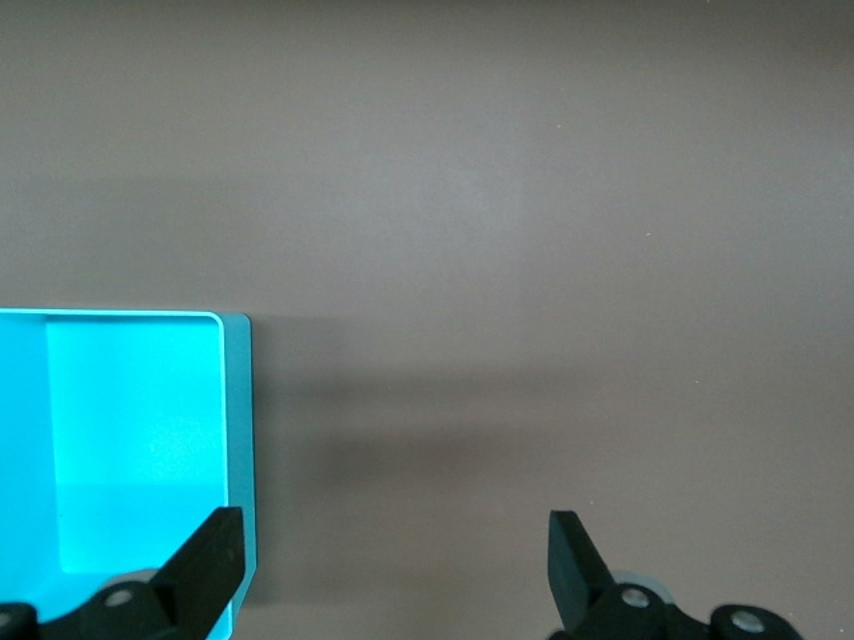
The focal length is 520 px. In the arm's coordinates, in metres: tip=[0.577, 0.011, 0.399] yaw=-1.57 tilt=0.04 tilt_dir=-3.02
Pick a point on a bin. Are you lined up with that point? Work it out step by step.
Bin: at (239, 440)
Going straight down, the gripper lands at: (420, 335)
Error right in the image: about -0.184 m
Error up in the image: about -0.096 m
Image right, in the arm's axes = (cos(yaw), sin(yaw)) = (cos(-1.57), sin(-1.57)) = (0.001, -1.000)
Image up, in the arm's axes = (-sin(yaw), cos(yaw)) = (1.000, 0.001)
Move = error right * image right + error up * image up = -0.184 * (0.001, -1.000) + (-0.096) * (1.000, 0.001) = (-0.096, 0.184) m
Goal = tip + move = (0.577, 0.011) + (-0.096, 0.184) = (0.481, 0.195) m
Length of the move = sqrt((-0.096)^2 + 0.184^2) = 0.208 m
Lined up (within 0.02 m)? 0.208 >= 0.02, so no
